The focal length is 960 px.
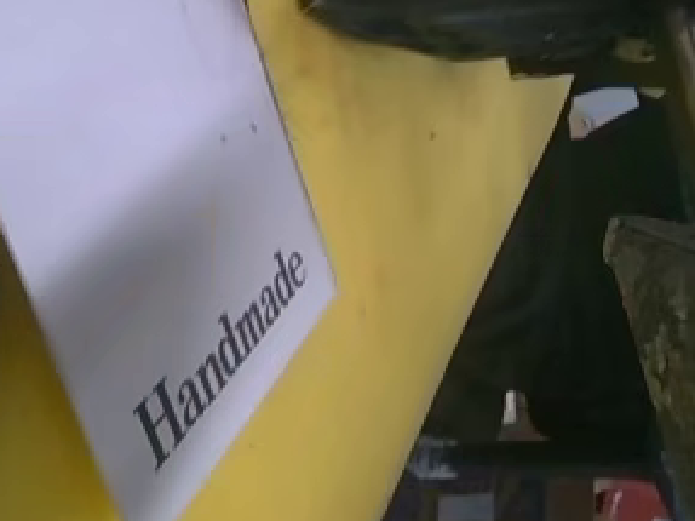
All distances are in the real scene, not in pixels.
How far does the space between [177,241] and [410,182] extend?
0.103 meters

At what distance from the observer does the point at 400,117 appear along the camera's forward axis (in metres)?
0.209

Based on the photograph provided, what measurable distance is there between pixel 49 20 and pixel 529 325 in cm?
84.1

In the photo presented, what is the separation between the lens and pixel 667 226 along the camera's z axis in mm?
103

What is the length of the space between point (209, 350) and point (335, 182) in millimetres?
64

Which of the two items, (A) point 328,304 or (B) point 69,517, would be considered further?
(A) point 328,304

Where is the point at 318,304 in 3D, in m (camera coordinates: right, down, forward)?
(-0.005, 0.007, 0.153)

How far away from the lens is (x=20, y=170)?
0.298 feet

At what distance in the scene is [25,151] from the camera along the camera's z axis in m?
0.092

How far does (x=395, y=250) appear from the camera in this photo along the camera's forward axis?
7.84 inches

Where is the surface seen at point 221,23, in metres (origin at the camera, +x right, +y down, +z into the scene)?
(-0.018, -0.034, 0.135)

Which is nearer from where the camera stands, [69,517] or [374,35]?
[69,517]

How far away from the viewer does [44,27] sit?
95mm

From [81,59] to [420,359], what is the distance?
0.122 m

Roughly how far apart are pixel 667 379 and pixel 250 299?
0.177ft

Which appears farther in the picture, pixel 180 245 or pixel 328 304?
pixel 328 304

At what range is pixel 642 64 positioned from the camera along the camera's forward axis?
20.1 centimetres

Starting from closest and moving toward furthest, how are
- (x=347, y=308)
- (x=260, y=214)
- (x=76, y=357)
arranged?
1. (x=76, y=357)
2. (x=260, y=214)
3. (x=347, y=308)

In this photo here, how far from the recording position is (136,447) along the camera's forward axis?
0.103 metres

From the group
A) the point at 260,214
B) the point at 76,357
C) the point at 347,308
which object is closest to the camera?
the point at 76,357

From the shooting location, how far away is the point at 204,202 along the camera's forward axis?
12.1cm

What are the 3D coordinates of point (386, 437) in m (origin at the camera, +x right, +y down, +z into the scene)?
(0.007, 0.033, 0.184)

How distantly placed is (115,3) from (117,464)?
5.1 centimetres
